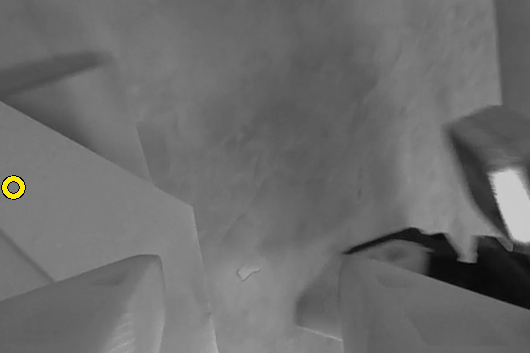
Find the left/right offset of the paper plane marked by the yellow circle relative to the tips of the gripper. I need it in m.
0.082 m left
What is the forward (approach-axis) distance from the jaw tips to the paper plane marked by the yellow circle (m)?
0.065 m
